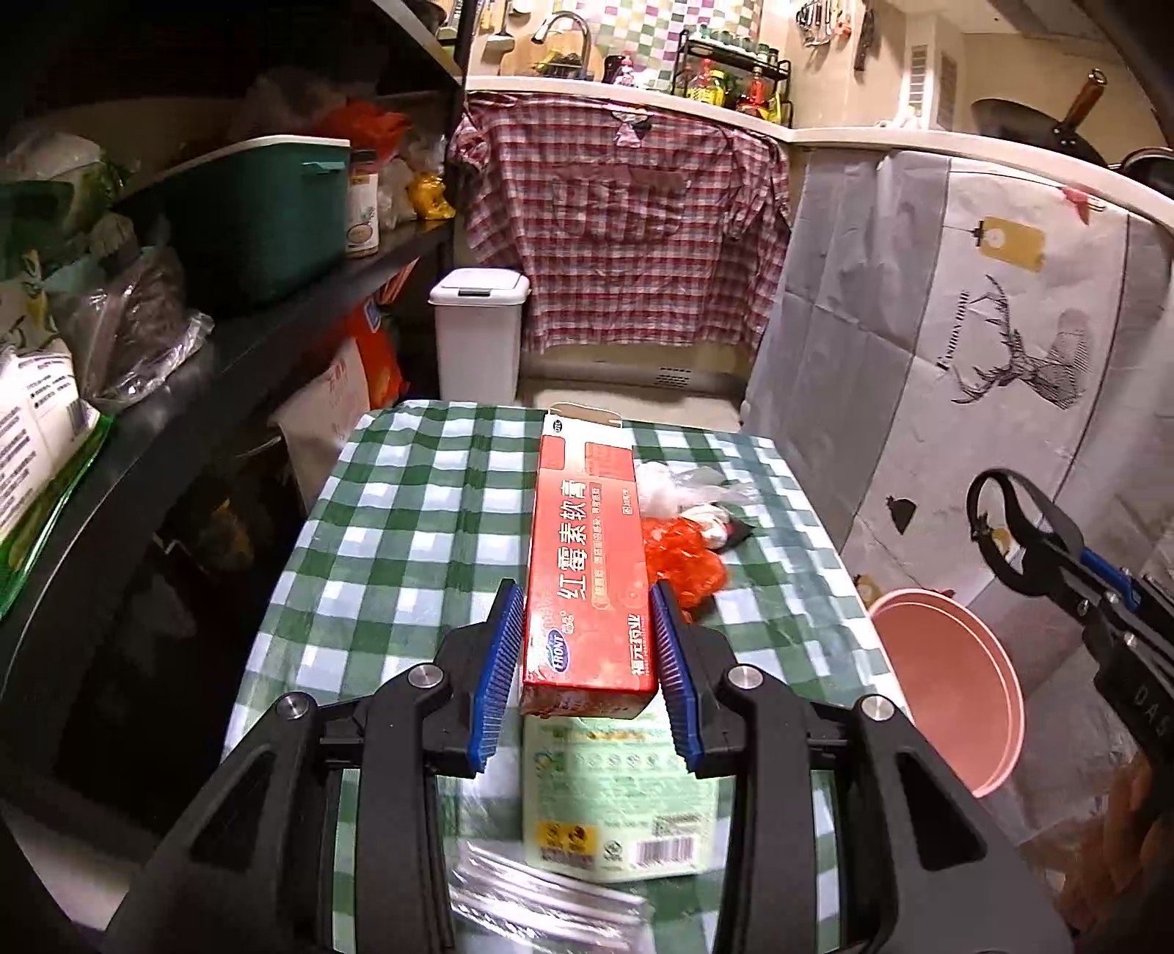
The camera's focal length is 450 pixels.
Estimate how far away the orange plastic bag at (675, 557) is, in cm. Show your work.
True size ≈ 6.3 cm
Opposite edges: (650, 518), (703, 600)
Size in pixels = √((703 − 650)² + (600 − 518)²) = 98 px
Distance = focal length × true size ÷ size in pixels = 450 × 6.3 ÷ 98 = 28.9 cm
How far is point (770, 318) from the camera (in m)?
1.045
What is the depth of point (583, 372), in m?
1.249
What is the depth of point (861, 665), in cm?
28.2
